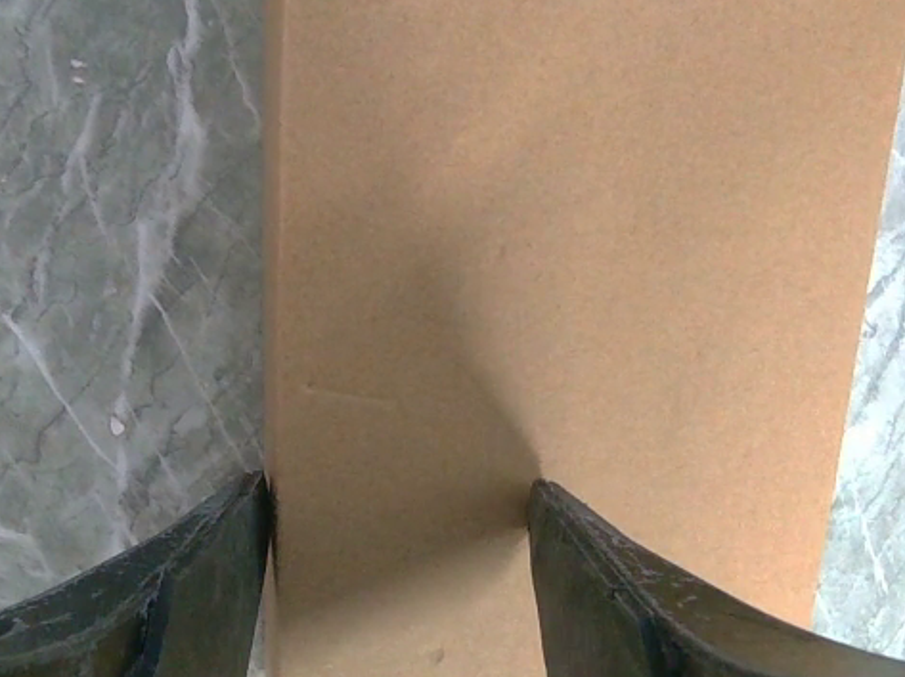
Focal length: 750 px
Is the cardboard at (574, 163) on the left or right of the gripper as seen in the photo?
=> right
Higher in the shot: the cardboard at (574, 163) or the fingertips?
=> the cardboard at (574, 163)
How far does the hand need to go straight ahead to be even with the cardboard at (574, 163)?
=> ~39 mm
